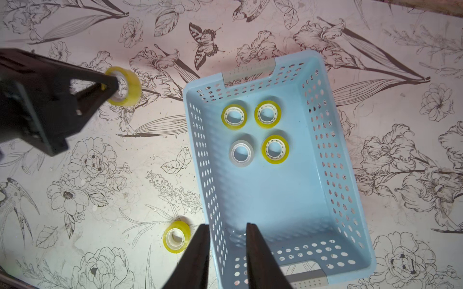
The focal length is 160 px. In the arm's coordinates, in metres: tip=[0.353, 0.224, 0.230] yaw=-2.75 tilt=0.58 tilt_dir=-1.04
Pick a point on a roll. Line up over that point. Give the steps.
Roll: pixel (177, 234)
Where the gripper would land: (238, 183)
Gap right in the picture ~ -0.118 m
Gap up in the picture ~ -0.094 m
Picture right, in the arm's axes = (cos(yaw), sin(yaw)) = (cos(-2.75), sin(-2.75)) = (-0.924, -0.382)
Picture up, in the arm's axes = (-sin(yaw), cos(yaw)) = (0.382, -0.924)
Move = gap right * picture right + gap up * picture up = -0.118 * (-0.924, -0.382) + (-0.094) * (0.382, -0.924) = (0.073, 0.132) m
New position = tip + move = (0.353, 0.224) + (0.073, 0.132) = (0.426, 0.356) m
Length of the move = sqrt(0.073**2 + 0.132**2) = 0.151 m
Lined up before the move (within 0.02 m)? 0.151 >= 0.02, so no
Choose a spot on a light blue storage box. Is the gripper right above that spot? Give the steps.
Light blue storage box: pixel (298, 198)
Where the gripper would land: (238, 183)
Gap right in the picture ~ 0.112 m
Gap up in the picture ~ -0.023 m
Picture right, in the arm's axes = (cos(yaw), sin(yaw)) = (cos(-2.75), sin(-2.75)) = (-0.924, -0.382)
Picture up, in the arm's axes = (-sin(yaw), cos(yaw)) = (0.382, -0.924)
Move = gap right * picture right + gap up * picture up = 0.112 * (-0.924, -0.382) + (-0.023) * (0.382, -0.924) = (-0.112, -0.022) m
New position = tip + move = (0.353, 0.224) + (-0.112, -0.022) = (0.241, 0.202) m
Length of the move = sqrt((-0.112)**2 + (-0.022)**2) = 0.114 m
Lined up (within 0.02 m)? 0.114 >= 0.02, so no
